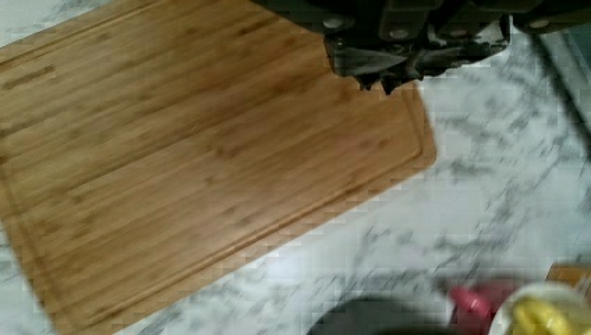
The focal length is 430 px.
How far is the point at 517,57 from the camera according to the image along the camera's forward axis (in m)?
0.500

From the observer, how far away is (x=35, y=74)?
16.69 inches

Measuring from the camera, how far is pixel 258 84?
1.453 feet

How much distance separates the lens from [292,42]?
0.453 metres

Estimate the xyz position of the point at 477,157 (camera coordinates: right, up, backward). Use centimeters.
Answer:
(19.3, 0.7, -47.6)

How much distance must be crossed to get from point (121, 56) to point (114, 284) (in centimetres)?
22.2

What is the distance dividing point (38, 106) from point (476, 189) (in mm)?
456

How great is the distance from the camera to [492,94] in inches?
19.26

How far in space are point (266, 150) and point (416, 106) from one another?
16.6 cm

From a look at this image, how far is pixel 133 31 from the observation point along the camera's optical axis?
0.438 m

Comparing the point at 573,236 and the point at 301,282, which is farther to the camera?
the point at 573,236

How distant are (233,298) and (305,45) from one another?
0.878 feet

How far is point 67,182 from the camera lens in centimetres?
41.0

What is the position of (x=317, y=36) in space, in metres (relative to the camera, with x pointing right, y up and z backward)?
(0.016, 0.134, -0.457)

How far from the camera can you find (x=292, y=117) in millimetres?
441

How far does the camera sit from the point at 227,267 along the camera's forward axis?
41.9cm

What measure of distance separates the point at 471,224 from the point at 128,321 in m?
0.359

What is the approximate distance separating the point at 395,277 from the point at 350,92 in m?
0.197

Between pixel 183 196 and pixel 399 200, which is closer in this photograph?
pixel 183 196

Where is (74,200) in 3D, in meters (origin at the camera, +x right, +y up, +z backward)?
(-0.215, -0.035, -0.408)
